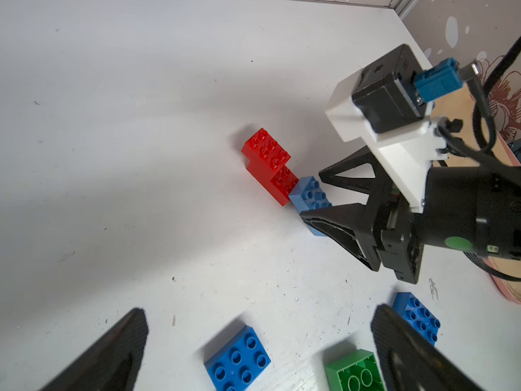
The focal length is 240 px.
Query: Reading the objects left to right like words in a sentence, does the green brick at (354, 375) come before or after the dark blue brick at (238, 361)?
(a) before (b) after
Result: b
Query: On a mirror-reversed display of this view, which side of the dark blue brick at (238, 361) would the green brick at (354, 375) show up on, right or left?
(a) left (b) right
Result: a
